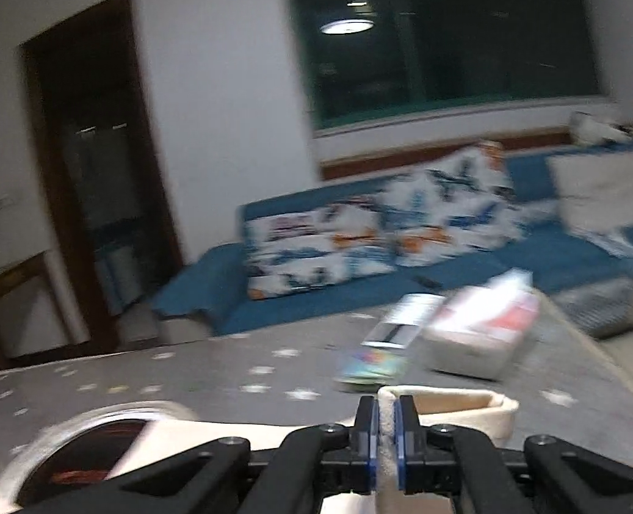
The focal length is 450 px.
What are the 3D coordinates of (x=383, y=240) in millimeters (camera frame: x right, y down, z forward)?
(298, -77, 2032)

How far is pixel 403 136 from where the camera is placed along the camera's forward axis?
2610mm

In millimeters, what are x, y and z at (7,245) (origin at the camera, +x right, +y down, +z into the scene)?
(-2008, -124, 2427)

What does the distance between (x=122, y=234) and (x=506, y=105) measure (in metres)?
3.093

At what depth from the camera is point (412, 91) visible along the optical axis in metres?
2.775

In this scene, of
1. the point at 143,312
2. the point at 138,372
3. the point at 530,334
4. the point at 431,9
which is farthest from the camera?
the point at 143,312

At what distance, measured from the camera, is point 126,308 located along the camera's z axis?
11.212 feet

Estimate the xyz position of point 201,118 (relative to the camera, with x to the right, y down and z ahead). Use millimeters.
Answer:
(-606, -715, 2218)

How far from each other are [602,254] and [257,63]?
1.821m

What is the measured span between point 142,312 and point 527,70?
3272mm

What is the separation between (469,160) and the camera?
1989mm

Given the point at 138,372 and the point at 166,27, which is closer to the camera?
the point at 138,372

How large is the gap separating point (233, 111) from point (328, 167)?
1.938ft

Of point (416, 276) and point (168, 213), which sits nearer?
point (416, 276)

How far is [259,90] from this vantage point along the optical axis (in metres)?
2.175

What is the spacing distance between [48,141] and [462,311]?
2723 millimetres

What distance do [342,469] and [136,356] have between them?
29.04 inches

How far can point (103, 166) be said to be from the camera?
381.8 centimetres

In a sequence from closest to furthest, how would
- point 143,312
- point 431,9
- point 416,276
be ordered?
1. point 416,276
2. point 431,9
3. point 143,312

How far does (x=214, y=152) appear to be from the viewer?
226.2cm

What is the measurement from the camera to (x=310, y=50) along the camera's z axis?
2736 mm

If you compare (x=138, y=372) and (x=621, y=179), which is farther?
(x=621, y=179)

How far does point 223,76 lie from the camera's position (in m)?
2.158
